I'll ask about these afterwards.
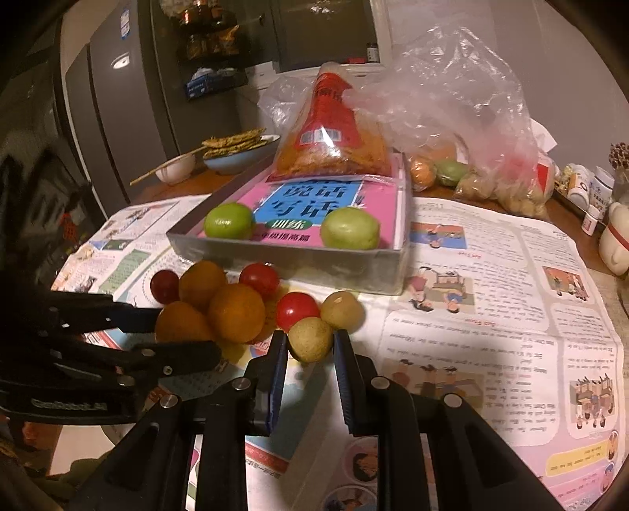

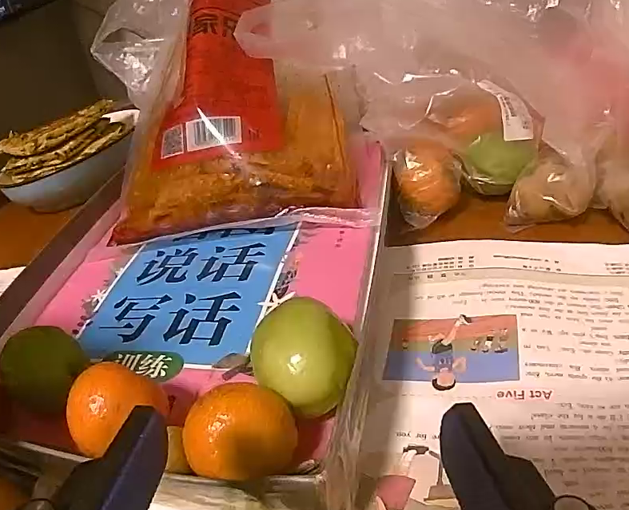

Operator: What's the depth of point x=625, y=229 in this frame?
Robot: I'd estimate 260mm.
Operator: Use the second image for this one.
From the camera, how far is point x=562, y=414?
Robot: 173mm.
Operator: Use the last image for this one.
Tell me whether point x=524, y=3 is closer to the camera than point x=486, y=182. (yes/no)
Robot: yes
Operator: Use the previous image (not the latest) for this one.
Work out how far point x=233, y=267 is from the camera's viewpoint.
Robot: Close to 208mm.
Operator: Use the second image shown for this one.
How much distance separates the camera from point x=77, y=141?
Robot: Point x=77, y=141 sits about 469mm away.
